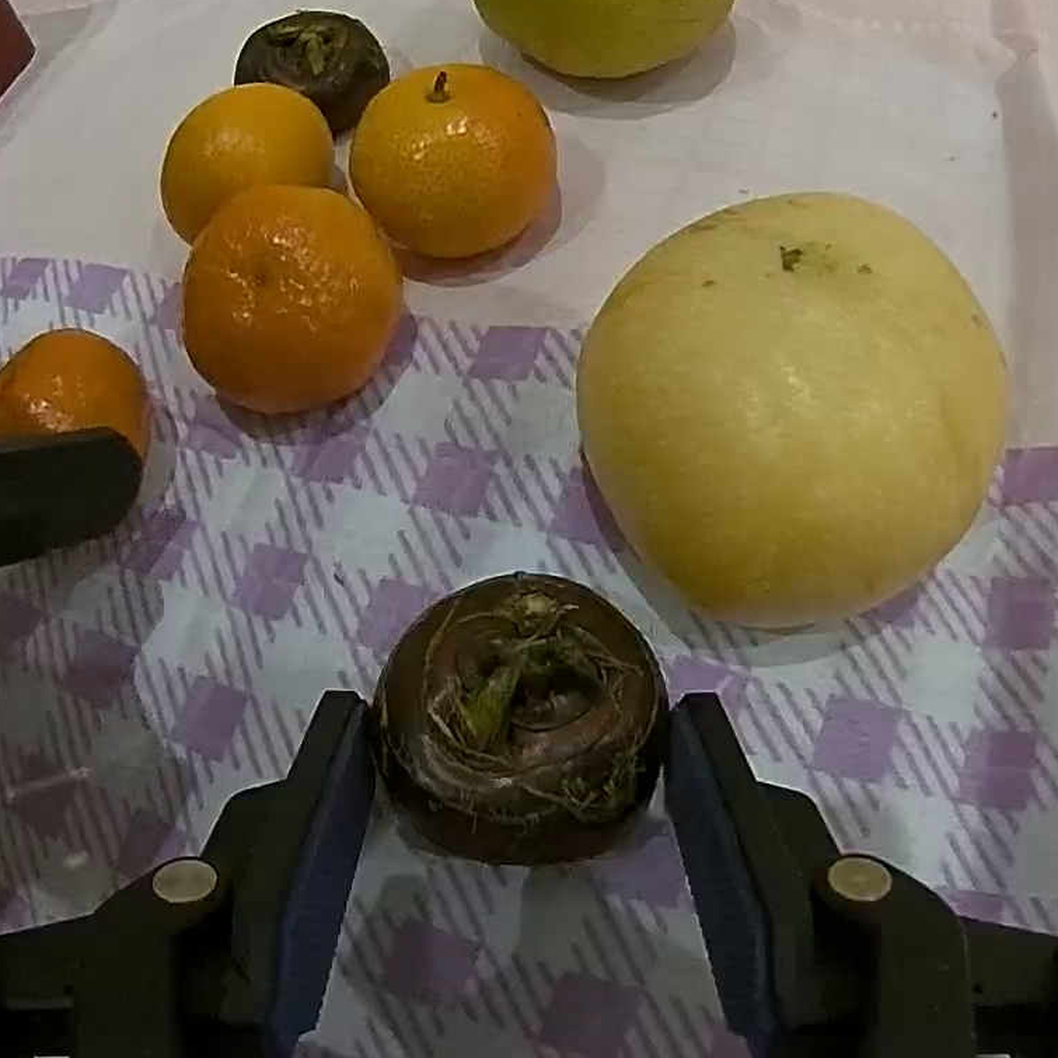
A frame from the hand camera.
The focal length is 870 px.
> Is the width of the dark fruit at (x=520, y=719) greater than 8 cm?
no
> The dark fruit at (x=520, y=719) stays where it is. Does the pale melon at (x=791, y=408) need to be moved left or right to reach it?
left
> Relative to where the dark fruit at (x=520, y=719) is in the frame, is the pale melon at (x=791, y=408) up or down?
up
